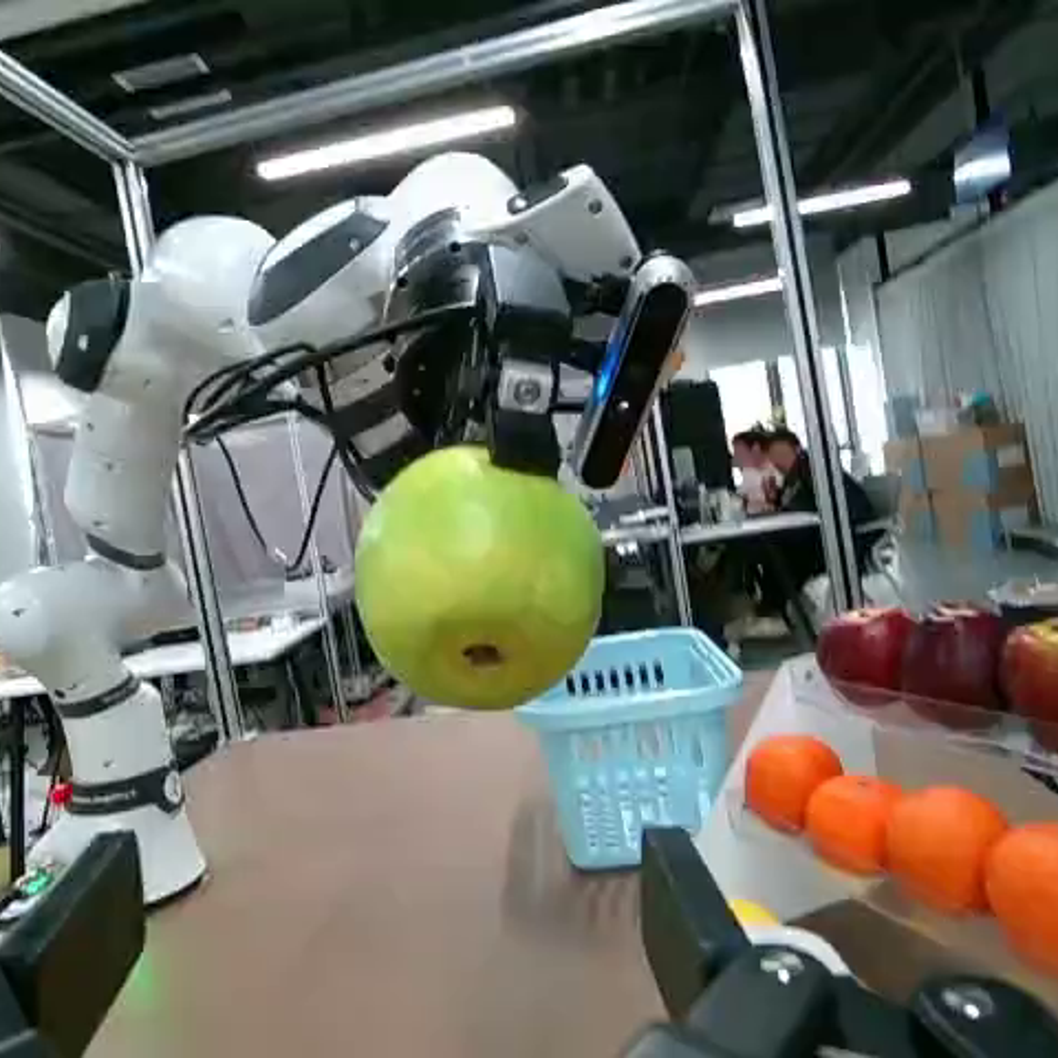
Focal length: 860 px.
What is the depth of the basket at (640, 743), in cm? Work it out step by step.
Real size ≈ 19.4 cm
Edges: (547, 777), (733, 710)
Size in pixels = sqrt((733 - 547)^2 + (777 - 710)^2) = 198 px
Distance = focal length * real size / size in pixels = 860 * 19.4 / 198 = 84.3 cm
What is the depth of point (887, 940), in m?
0.588
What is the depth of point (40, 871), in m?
0.896
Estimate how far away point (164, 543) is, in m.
0.911
